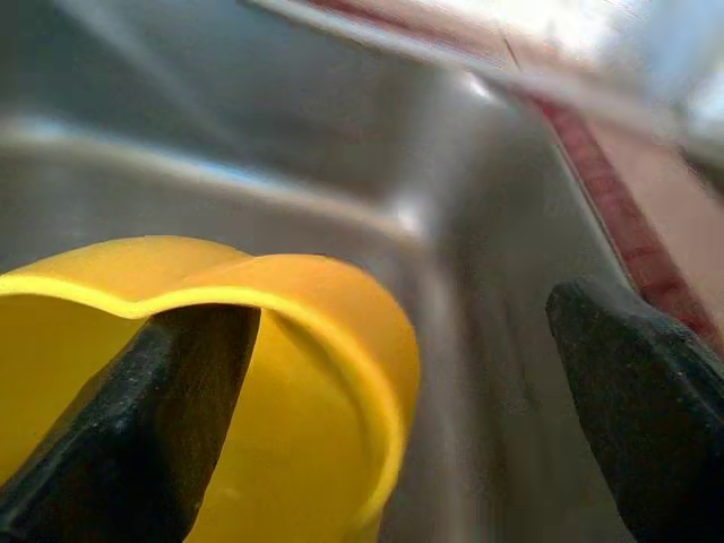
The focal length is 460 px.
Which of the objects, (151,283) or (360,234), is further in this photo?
(360,234)

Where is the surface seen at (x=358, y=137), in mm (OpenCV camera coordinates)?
(-4, -93, 334)

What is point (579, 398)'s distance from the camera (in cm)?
8.6

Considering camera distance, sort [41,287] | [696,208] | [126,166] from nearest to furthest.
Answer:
[41,287] → [696,208] → [126,166]

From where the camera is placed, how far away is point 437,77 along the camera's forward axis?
0.30m

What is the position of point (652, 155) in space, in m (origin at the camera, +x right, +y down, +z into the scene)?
(0.189, -0.071, 0.295)

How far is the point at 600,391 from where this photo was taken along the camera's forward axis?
0.08m

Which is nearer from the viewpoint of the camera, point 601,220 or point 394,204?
point 601,220

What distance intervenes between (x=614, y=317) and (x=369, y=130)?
276mm

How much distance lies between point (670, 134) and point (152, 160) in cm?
37.0

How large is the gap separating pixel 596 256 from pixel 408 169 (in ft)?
0.53

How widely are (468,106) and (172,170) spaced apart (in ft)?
0.73

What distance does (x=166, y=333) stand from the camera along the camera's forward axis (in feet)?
0.22

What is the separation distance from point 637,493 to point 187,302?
2.94 inches

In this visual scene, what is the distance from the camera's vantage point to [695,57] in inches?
10.79

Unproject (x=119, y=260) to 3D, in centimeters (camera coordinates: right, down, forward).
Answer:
(-4.1, -0.1, 7.5)

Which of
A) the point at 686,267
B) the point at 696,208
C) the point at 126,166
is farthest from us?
the point at 126,166

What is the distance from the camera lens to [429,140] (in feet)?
1.06

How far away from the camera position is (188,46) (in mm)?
296

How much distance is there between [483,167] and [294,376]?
0.24 meters

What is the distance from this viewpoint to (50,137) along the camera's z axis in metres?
0.33

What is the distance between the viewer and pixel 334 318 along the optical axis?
70mm
